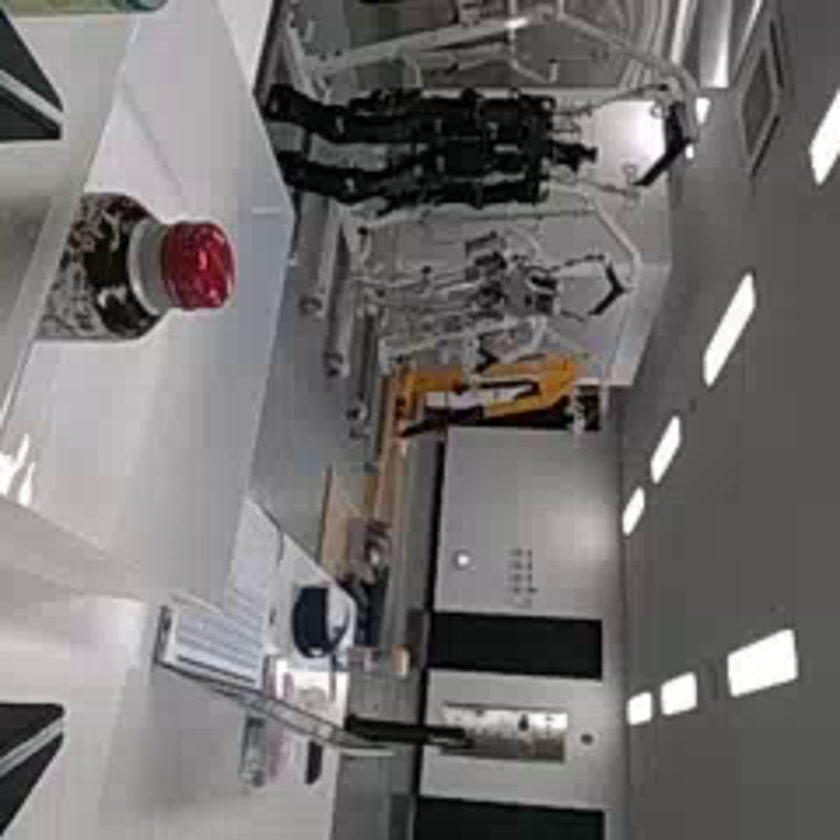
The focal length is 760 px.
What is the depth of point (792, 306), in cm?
453.5
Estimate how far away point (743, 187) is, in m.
5.452
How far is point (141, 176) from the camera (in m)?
0.554
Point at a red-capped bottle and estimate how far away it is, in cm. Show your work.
Position in the image: (145, 267)
Endpoints: (134, 339), (142, 206)
Size in the image = √((142 - 134)² + (339 - 206)²) = 133 px
Actual size ≈ 6.6 cm
Distance from the camera = focal length · actual size / size in the image = 760 · 6.6 / 133 = 37.7 cm
